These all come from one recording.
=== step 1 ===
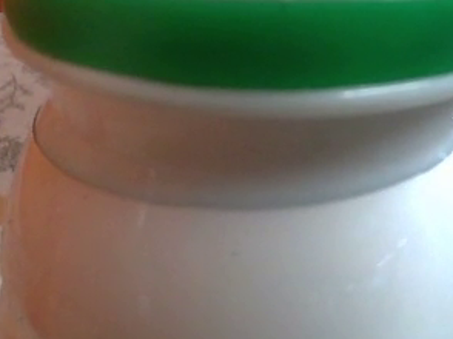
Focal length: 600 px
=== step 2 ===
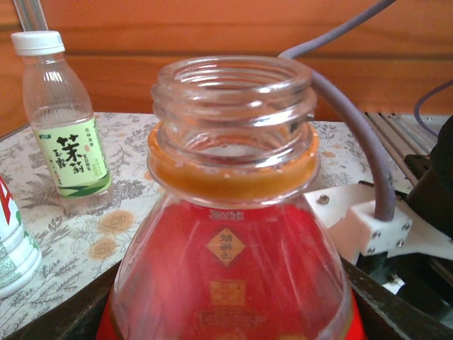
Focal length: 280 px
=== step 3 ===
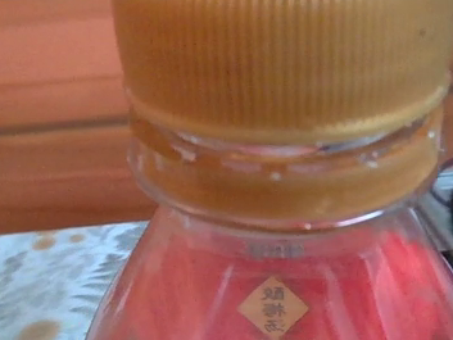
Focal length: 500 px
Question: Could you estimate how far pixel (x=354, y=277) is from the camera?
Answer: About 6.2 centimeters

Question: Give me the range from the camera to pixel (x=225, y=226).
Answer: About 6.4 centimeters

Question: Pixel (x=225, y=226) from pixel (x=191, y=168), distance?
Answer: About 0.9 centimeters

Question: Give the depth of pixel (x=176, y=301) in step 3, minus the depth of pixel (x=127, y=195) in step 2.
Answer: -30.5 centimeters

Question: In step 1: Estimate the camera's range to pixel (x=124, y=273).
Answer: About 6.1 centimeters

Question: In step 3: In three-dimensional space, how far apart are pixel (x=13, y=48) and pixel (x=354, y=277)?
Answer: About 65.6 centimeters

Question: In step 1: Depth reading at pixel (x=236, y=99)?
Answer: About 6.0 centimeters

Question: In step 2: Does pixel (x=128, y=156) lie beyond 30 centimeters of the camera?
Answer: Yes

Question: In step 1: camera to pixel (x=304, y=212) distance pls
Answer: About 6.2 centimeters

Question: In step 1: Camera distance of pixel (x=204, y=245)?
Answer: About 6.1 centimeters

